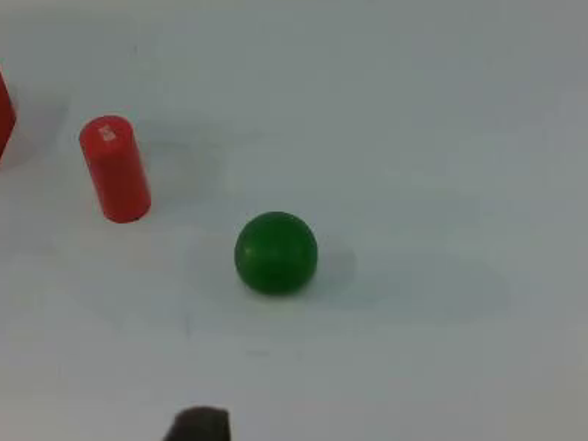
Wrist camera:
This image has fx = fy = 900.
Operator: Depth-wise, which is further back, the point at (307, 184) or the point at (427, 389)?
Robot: The point at (307, 184) is further away.
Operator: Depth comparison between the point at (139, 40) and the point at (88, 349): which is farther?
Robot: The point at (139, 40) sits farther back.
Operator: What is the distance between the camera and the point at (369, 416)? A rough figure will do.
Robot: 43 cm.
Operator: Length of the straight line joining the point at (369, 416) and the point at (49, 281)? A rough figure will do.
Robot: That's roughly 19 cm.
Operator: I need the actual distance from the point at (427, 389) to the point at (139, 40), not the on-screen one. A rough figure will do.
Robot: My estimate is 32 cm.
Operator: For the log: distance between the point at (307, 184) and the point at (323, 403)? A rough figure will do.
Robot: It comes to 14 cm.
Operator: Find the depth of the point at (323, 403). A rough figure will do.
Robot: The point at (323, 403) sits about 43 cm away.
